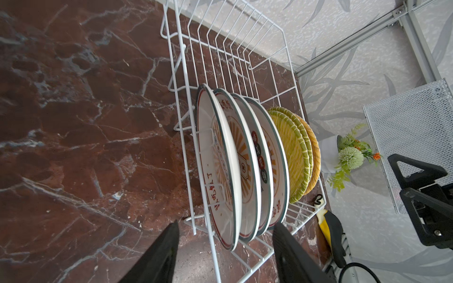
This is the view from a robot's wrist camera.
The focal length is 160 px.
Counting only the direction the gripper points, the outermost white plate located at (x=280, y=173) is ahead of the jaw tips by 3 in.
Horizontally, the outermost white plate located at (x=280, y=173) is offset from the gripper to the right.
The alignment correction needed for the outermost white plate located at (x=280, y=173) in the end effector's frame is 2 in right and 1 in down.
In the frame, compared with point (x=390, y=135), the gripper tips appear lower.
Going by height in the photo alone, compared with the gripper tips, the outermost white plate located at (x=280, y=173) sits higher.
